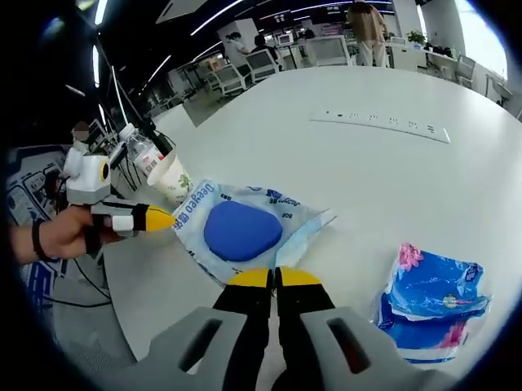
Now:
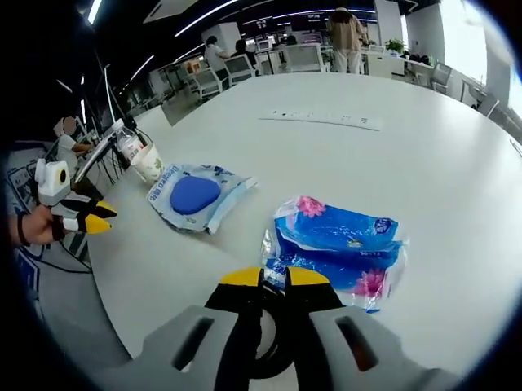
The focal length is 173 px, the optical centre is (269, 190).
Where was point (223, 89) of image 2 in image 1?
[247, 85]
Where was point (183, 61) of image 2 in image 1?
[201, 60]
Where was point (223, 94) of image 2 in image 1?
[253, 90]
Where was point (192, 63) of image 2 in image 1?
[211, 61]
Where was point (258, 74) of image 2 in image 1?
[281, 69]
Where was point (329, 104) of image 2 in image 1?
[386, 104]
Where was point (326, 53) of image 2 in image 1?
[349, 46]
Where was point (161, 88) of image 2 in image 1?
[182, 87]
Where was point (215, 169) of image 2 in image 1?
[268, 193]
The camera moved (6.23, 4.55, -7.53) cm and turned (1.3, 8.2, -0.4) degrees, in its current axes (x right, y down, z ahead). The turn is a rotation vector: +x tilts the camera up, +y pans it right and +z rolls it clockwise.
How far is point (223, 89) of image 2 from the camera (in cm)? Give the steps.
Same point in image 1: (247, 85)
Lens distortion: too large to triangulate
Depth ≈ 260.1 cm
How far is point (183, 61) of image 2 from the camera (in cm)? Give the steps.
Same point in image 1: (201, 60)
Lens distortion: too large to triangulate
Depth ≈ 384.5 cm
